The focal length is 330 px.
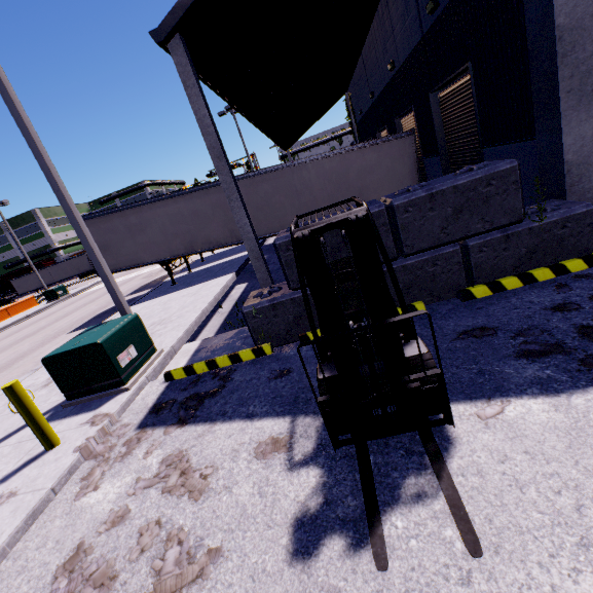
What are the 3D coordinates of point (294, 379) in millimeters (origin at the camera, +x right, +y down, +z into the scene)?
(-35, 1236, 4877)

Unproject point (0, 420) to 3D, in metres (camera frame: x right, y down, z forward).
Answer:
(-6.21, 2.60, 6.80)

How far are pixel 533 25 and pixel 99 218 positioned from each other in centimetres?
1596

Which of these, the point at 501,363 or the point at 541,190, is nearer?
the point at 501,363

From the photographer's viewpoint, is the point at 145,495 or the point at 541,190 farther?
the point at 541,190

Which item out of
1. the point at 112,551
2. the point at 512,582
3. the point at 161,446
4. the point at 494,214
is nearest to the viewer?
the point at 512,582

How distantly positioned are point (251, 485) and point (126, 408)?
351 centimetres

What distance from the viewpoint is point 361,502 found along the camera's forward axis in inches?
109

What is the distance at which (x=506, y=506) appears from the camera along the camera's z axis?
7.88 feet

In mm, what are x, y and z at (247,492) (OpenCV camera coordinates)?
(-494, 1951, 3249)

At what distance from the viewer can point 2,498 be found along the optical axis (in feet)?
13.9

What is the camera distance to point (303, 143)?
233 feet

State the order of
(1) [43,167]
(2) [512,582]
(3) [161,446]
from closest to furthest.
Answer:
1. (2) [512,582]
2. (3) [161,446]
3. (1) [43,167]

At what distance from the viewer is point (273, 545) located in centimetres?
268

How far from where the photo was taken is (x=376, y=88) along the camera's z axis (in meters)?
17.1

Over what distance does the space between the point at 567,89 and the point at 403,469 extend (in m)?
6.34

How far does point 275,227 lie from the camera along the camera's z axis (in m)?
14.6

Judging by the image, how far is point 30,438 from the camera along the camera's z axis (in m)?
5.59

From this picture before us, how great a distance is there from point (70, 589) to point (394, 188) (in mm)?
14351

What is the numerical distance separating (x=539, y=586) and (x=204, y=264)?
743 inches

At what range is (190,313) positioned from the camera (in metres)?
9.78

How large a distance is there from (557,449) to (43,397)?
9.08 m

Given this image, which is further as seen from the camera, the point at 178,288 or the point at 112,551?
the point at 178,288
